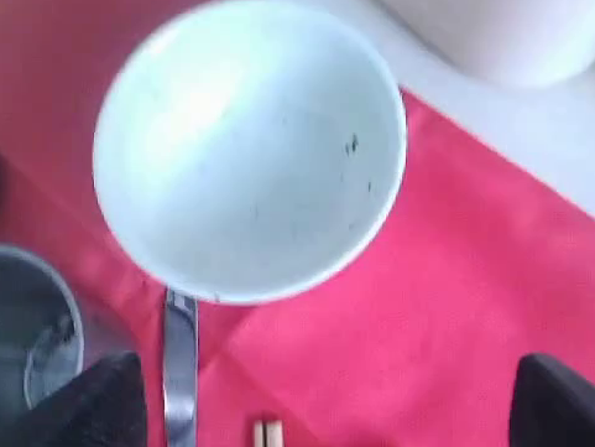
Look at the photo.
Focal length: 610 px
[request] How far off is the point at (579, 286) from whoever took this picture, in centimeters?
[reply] 25.8 cm
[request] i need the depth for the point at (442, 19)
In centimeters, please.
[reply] 27.7 cm
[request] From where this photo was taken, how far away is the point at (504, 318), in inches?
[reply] 10.3 in
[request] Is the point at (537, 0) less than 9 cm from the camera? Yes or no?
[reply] no
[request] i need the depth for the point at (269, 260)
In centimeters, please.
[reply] 27.9 cm
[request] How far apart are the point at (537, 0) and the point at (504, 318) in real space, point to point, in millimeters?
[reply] 130 mm
